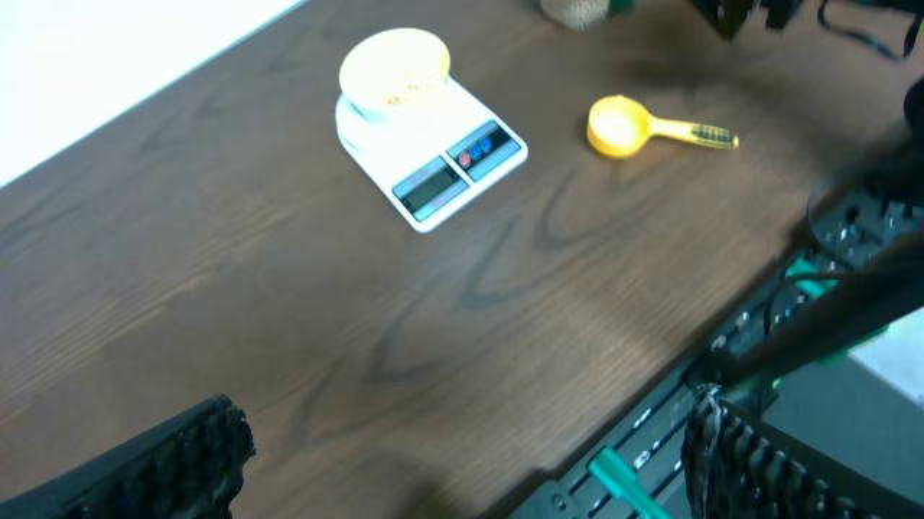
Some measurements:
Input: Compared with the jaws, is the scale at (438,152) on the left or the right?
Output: Left.
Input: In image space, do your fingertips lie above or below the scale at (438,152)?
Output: Below.
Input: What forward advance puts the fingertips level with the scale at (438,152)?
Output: 17.4 in.
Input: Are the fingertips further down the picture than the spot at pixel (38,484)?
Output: No.
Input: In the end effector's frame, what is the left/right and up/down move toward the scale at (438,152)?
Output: Left: 1.2 in; down: 1.9 in.
